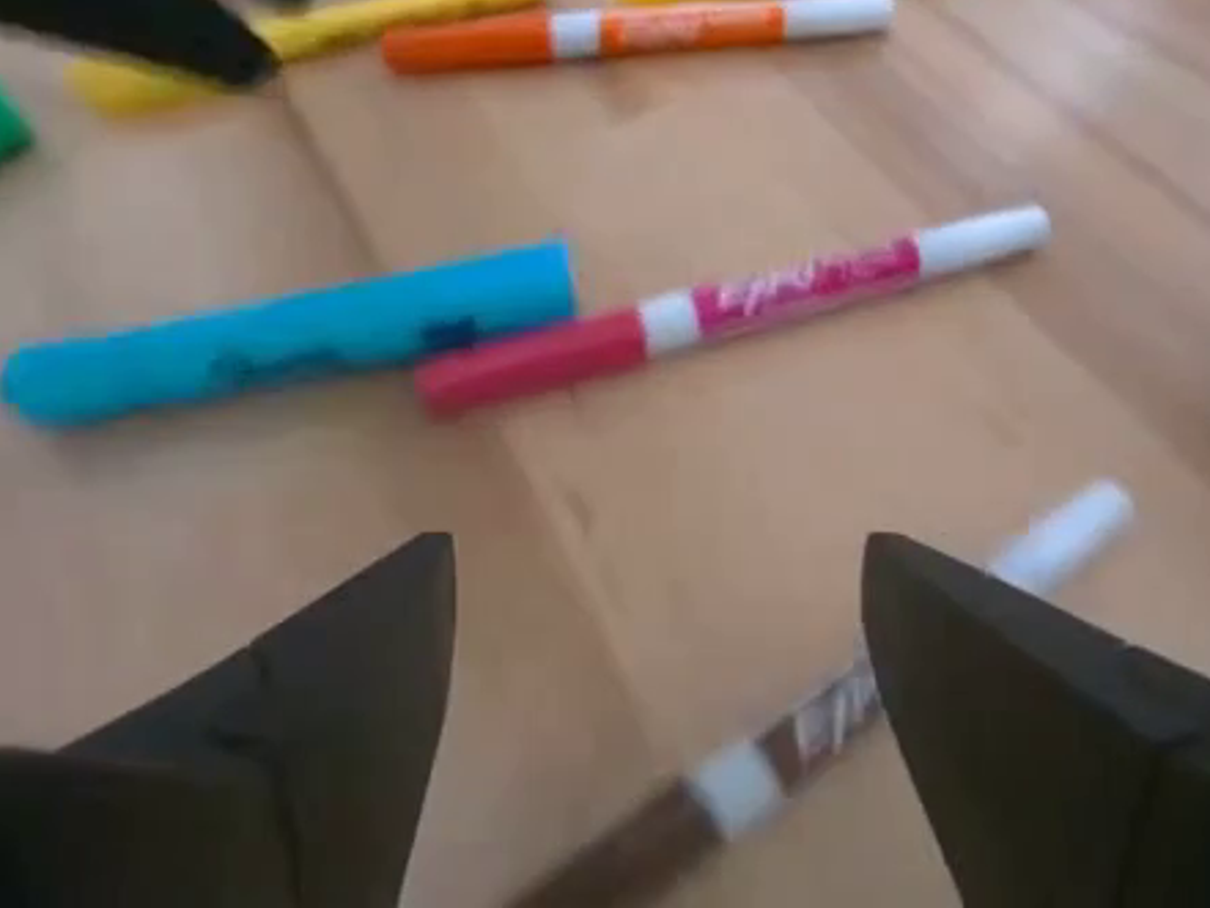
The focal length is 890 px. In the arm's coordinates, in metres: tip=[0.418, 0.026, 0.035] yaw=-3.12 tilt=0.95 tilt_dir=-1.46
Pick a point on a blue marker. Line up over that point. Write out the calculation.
Blue marker: at (374, 322)
Where the gripper would land: (679, 688)
Error right in the image: about -0.056 m
Error up in the image: about 0.070 m
Image right, in the arm's axes = (cos(yaw), sin(yaw)) = (cos(-3.12), sin(-3.12)) = (-1.000, -0.022)
Image up, in the arm's axes = (-sin(yaw), cos(yaw)) = (0.022, -1.000)
Move = error right * image right + error up * image up = -0.056 * (-1.000, -0.022) + 0.070 * (0.022, -1.000) = (0.058, -0.069) m
Target = tip + move = (0.418, 0.026) + (0.058, -0.069) = (0.476, -0.043) m
Distance to move = sqrt(0.058^2 + (-0.069)^2) = 0.090 m
Lined up before the move (within 0.02 m)? 0.090 >= 0.02, so no
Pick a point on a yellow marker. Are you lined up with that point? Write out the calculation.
Yellow marker: at (105, 86)
Where the gripper would land: (679, 688)
Error right in the image: about -0.148 m
Error up in the image: about 0.166 m
Image right, in the arm's axes = (cos(yaw), sin(yaw)) = (cos(-3.12), sin(-3.12)) = (-1.000, -0.022)
Image up, in the arm's axes = (-sin(yaw), cos(yaw)) = (0.022, -1.000)
Move = error right * image right + error up * image up = -0.148 * (-1.000, -0.022) + 0.166 * (0.022, -1.000) = (0.152, -0.163) m
Target = tip + move = (0.418, 0.026) + (0.152, -0.163) = (0.570, -0.137) m
Distance to move = sqrt(0.152^2 + (-0.163)^2) = 0.223 m
Lined up (within 0.02 m)? 0.223 >= 0.02, so no
